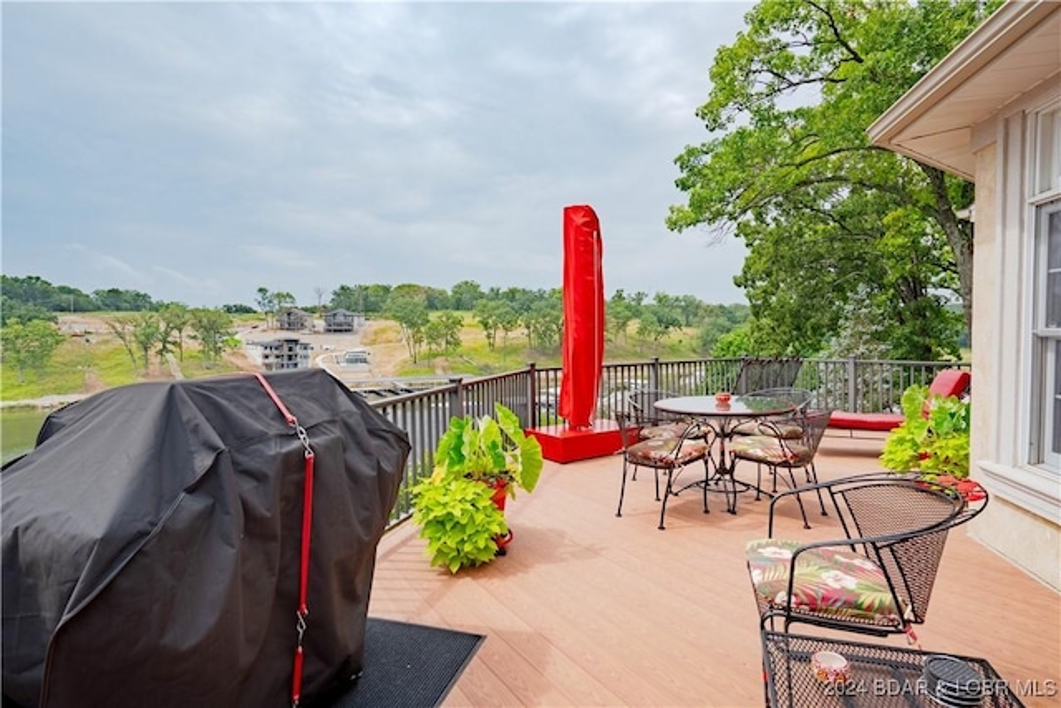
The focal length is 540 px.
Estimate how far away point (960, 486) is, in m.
3.103
